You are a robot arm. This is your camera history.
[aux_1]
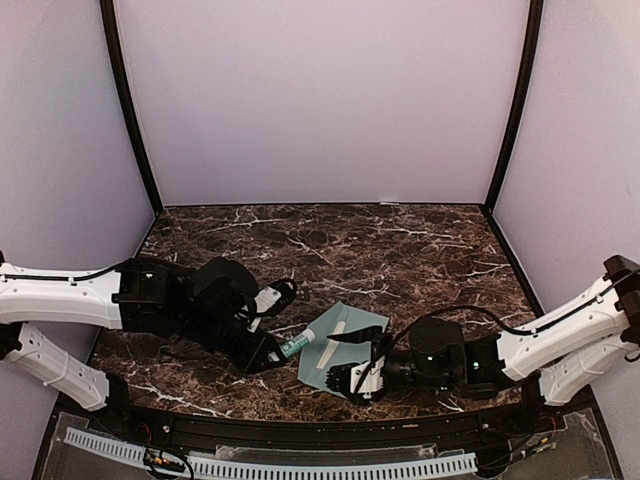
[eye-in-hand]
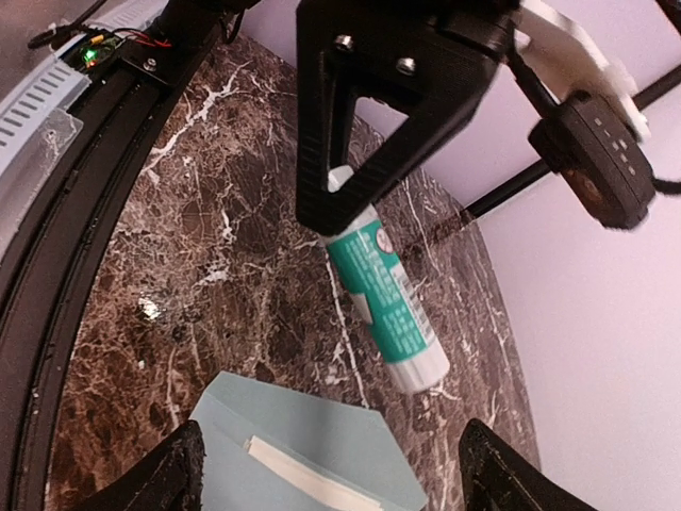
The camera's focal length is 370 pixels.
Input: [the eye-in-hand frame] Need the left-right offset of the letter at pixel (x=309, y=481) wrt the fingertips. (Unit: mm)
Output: Left: 15 mm
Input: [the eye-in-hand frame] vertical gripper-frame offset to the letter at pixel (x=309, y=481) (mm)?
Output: Down: 144 mm
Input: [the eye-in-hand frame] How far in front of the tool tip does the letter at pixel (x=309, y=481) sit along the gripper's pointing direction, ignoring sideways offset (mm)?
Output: 67 mm
